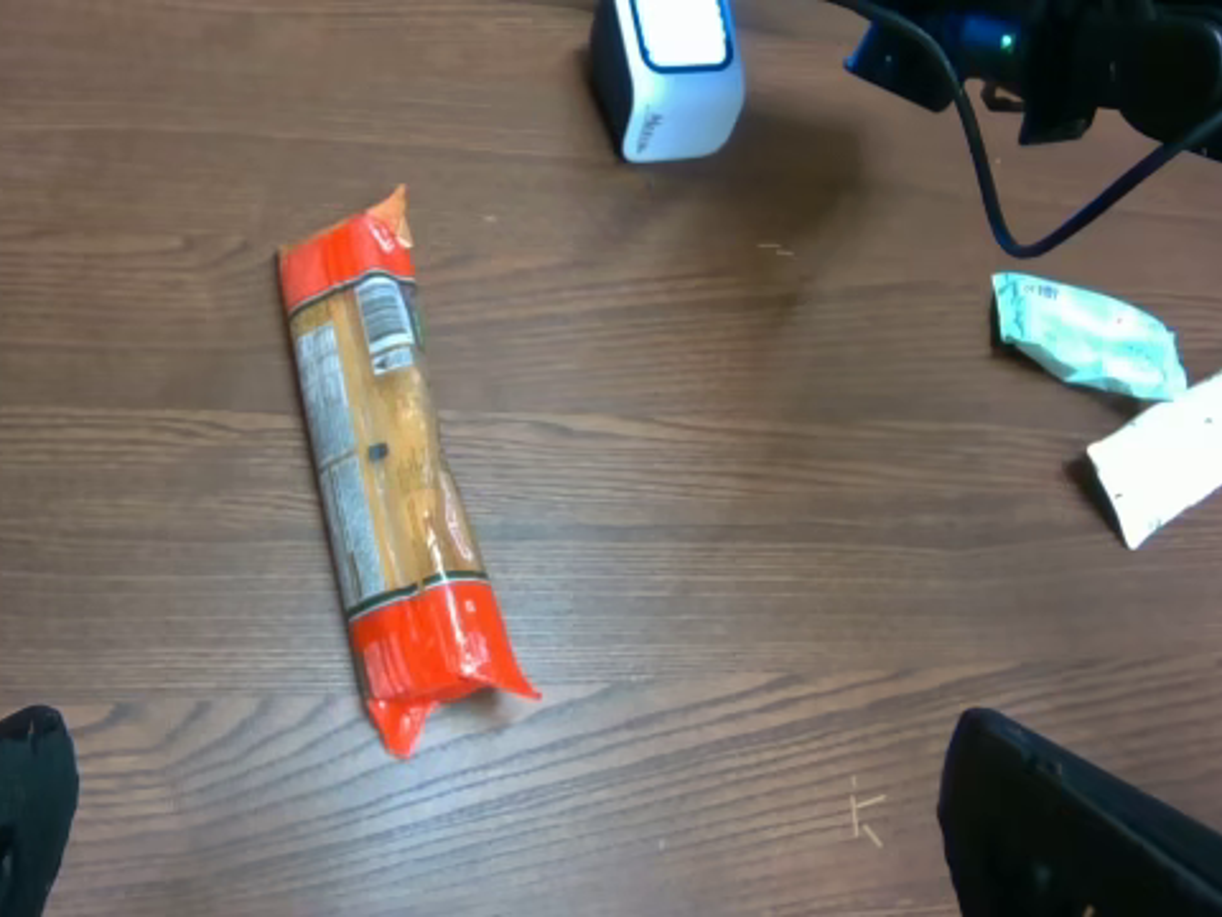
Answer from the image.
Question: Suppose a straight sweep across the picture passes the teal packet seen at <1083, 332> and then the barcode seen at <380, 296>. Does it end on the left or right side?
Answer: Left

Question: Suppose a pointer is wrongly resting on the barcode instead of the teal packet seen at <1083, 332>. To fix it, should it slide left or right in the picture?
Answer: Right

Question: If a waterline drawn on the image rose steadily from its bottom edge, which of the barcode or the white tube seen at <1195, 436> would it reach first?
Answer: The white tube

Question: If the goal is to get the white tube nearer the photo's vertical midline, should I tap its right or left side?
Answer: Right

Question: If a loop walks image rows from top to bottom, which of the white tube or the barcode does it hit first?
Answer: The barcode

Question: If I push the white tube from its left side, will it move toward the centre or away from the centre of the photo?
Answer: Away from the centre

